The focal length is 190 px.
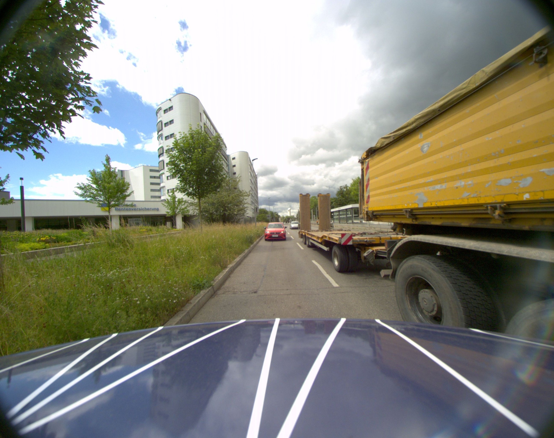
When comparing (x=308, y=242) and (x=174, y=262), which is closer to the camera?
(x=174, y=262)

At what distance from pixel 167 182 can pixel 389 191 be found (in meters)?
54.5

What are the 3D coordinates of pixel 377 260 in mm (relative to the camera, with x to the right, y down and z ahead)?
(2302, 898, 4488)

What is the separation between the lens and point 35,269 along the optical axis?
494cm

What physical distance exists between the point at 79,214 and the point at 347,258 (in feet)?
137

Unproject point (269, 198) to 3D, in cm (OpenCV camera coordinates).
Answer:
(-238, -660, 5632)

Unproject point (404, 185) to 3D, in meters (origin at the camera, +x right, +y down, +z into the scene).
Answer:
(1.54, -0.43, 2.36)

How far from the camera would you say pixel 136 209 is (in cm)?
3408

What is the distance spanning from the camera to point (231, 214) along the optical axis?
61.5 feet

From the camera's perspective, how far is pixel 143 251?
6073 millimetres

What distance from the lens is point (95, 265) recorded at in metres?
5.10

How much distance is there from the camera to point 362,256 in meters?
5.26

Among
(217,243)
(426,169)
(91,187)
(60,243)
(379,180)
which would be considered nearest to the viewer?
(426,169)

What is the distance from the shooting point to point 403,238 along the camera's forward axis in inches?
108

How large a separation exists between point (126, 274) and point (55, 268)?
1853mm

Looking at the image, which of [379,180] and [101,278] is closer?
[379,180]

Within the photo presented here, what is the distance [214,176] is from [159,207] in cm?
3109

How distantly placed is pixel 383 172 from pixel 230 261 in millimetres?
5882

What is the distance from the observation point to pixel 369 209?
3.28 m

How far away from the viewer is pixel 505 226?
4.51 ft

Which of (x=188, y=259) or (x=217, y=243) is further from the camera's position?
(x=217, y=243)

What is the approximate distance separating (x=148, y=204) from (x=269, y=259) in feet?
117

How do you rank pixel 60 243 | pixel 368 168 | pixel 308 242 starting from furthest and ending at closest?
1. pixel 60 243
2. pixel 308 242
3. pixel 368 168
